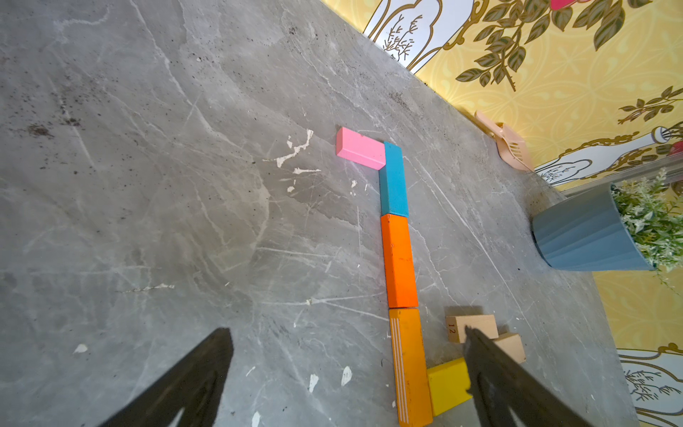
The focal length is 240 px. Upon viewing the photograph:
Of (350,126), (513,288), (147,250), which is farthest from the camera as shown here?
(513,288)

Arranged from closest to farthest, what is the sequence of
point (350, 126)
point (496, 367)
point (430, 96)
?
point (496, 367) → point (350, 126) → point (430, 96)

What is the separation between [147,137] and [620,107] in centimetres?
75.1

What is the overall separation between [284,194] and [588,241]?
1.574ft

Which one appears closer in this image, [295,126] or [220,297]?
[220,297]

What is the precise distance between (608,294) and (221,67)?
85.5 centimetres

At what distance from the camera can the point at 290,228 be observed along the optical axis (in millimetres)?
210

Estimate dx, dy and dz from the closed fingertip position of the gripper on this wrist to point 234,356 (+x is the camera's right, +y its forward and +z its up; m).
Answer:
(-0.074, 0.065, -0.044)

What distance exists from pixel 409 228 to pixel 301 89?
19.7cm

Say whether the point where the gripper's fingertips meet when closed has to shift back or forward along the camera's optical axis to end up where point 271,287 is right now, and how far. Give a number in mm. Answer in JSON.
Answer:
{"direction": "forward", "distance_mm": 92}

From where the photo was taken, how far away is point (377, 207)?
27.3 centimetres

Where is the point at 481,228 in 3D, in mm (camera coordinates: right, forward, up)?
(215, 372, -32)

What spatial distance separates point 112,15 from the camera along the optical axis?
0.619 ft

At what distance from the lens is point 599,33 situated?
1.209 feet

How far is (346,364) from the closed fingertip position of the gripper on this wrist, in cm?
12.5

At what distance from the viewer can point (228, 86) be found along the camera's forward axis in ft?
0.730

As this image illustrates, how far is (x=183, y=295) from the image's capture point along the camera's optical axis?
0.515 ft

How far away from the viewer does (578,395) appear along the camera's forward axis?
364 mm

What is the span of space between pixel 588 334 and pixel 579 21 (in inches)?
19.96

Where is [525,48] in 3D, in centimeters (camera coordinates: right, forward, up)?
(30.5, 40.0, 24.8)

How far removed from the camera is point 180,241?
166mm

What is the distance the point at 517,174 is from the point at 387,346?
0.490 meters

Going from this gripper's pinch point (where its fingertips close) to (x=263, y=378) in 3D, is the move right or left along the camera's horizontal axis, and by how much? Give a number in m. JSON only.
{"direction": "left", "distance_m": 0.056}

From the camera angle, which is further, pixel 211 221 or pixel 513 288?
pixel 513 288

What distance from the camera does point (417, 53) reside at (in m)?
0.427

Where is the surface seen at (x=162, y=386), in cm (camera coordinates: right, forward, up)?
(-5.0, 6.6, -4.6)

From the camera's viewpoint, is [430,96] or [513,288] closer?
[513,288]
